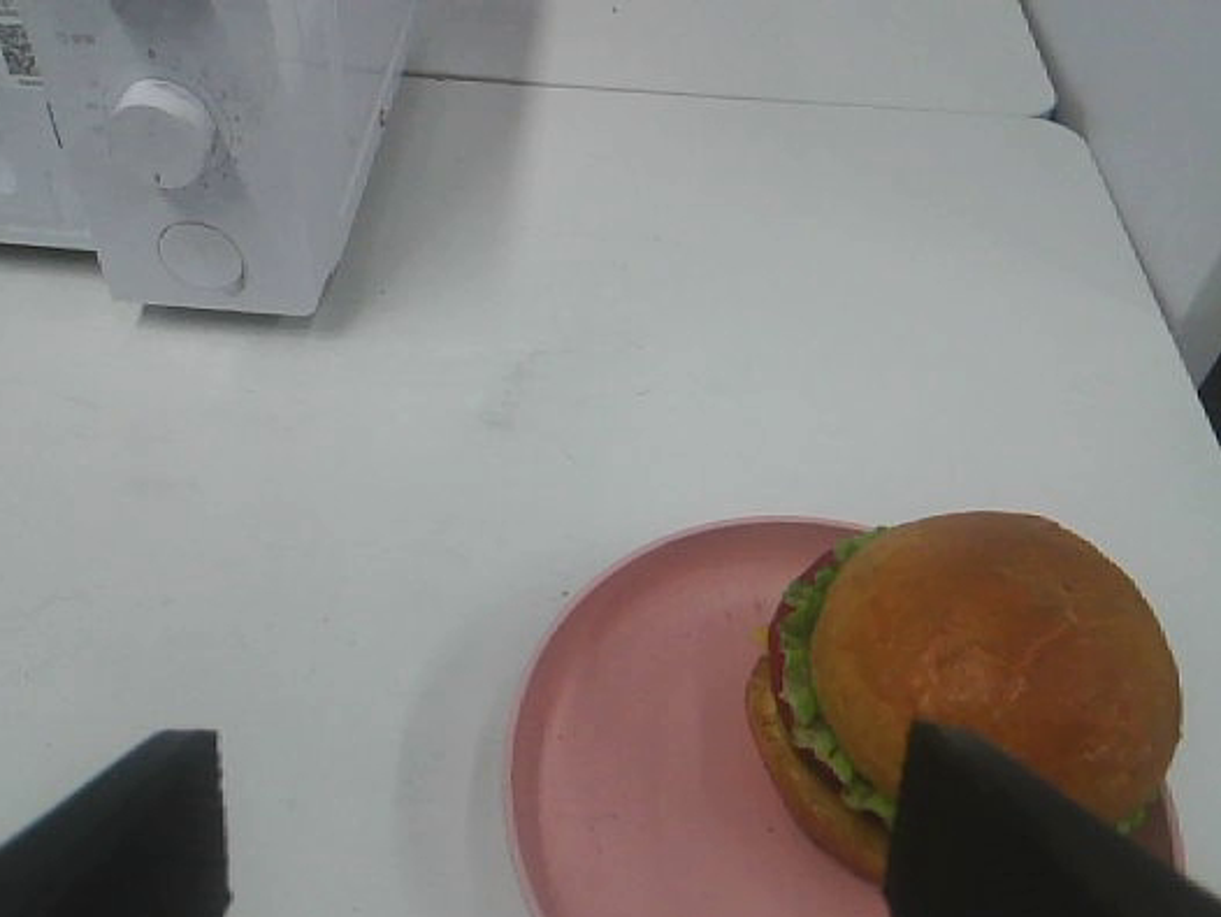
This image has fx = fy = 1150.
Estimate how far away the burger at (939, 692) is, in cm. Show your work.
Real size ≈ 12.0 cm
Edge pixels: (755, 730), (1169, 646)
Apparent size = sqrt((1169 - 755)^2 + (730 - 646)^2) = 422 px
Distance from the camera = focal length * real size / apparent size = 1150 * 12.0 / 422 = 32.7 cm
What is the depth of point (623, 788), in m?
0.384
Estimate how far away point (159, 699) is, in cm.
41.0
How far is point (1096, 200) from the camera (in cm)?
63.9
